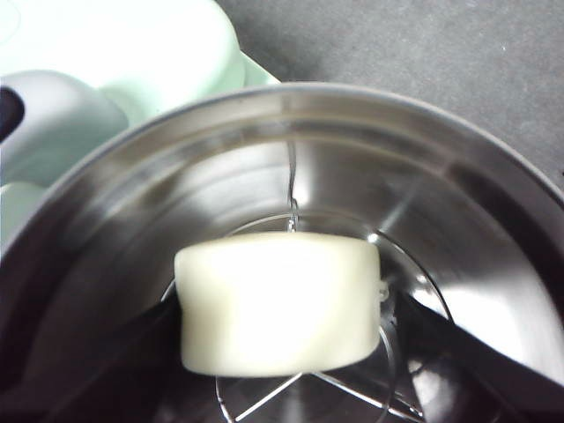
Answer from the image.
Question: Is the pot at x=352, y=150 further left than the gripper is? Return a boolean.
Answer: false

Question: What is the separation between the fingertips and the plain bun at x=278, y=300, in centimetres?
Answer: 3

